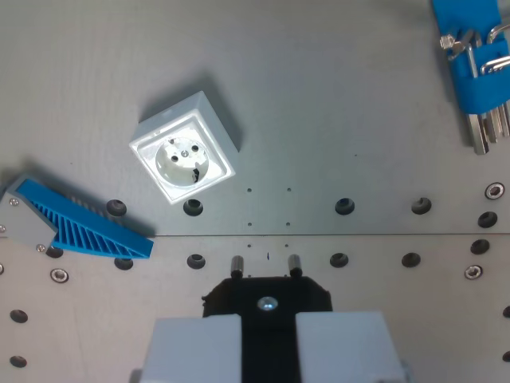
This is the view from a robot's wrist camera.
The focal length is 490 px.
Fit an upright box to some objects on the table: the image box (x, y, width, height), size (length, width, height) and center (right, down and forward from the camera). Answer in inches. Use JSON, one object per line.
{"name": "white power socket", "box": [130, 92, 108, 112], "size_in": [2.4, 2.4, 2.0], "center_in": [-2.1, -1.5, 15.3]}

